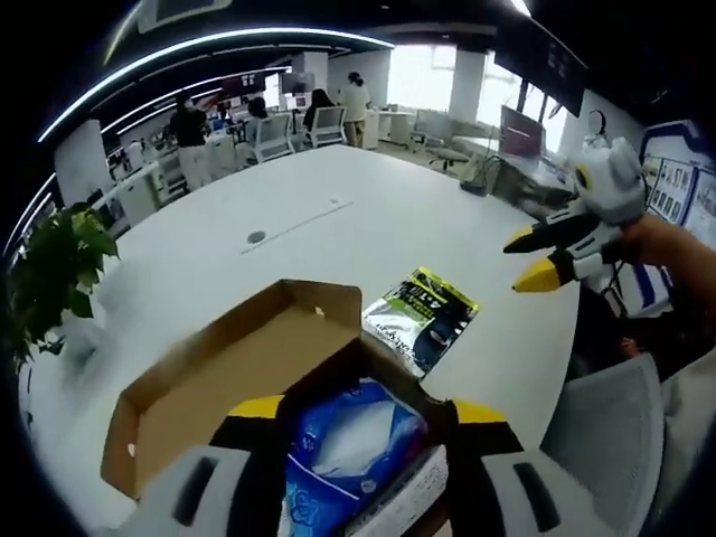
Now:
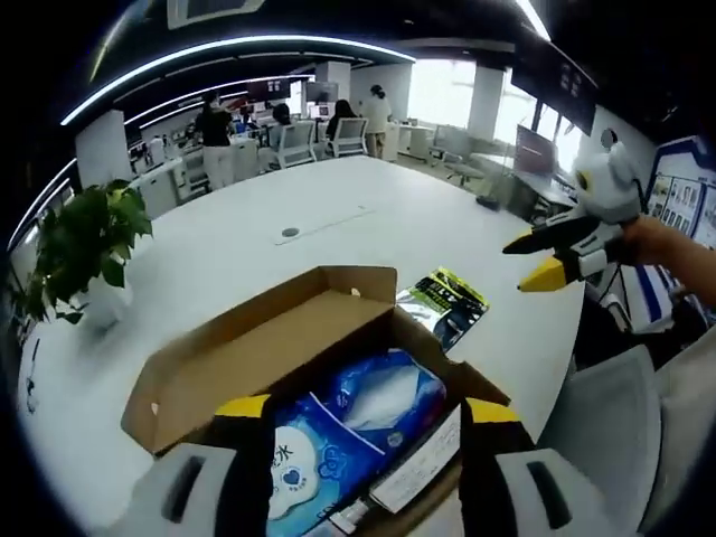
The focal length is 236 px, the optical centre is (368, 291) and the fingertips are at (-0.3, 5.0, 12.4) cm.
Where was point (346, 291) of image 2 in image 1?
[310, 309]
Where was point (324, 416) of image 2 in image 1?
[290, 462]
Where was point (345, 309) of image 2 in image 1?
[309, 333]
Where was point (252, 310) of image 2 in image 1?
[216, 333]
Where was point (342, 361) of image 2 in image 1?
[306, 400]
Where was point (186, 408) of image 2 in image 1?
[162, 446]
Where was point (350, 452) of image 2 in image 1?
[321, 499]
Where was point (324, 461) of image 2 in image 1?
[296, 506]
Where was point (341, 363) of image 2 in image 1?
[306, 402]
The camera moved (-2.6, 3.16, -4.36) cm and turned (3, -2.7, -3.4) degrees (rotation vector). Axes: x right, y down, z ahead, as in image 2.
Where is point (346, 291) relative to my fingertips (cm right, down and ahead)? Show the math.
In image 1: (310, 309)
Lens distortion: small
Without the rotation = (310, 309) rotated by (-3, 2.7, 3.4) degrees = (320, 318)
Disparity in y = 318 - 291 = 27 px
Pixels from centre = 318 - 291 = 27 px
Depth = (focal length * move down - pixels from centre * move ahead) / disparity = (236 * 3.16 - 27 * (-4.36)) / 27 = (745.76 - (-117.72)) / 27 = 863.48 / 27 = 32.0 cm
Right of the camera ≈ -3.1 cm
Down from the camera ≈ -0.1 cm
Offset = (right, down, depth) - fingertips = (-3.1, -0.1, 32.0) - (-0.3, 5.0, 12.4) = (-2.8, -5.1, 19.6) cm
Is that point where the fingertips would close? no
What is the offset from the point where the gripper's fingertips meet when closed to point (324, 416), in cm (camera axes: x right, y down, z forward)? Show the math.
In image 1: (290, 462)
Lens distortion: too large to triangulate
Estimated depth ≈ 19.1 cm
Right of the camera ≈ -4.0 cm
Down from the camera ≈ 11.3 cm
Offset = (right, down, depth) - fingertips = (-4.0, 11.3, 19.1) - (-0.3, 5.0, 12.4) = (-3.7, 6.3, 6.7) cm
Is that point where the fingertips would close? no
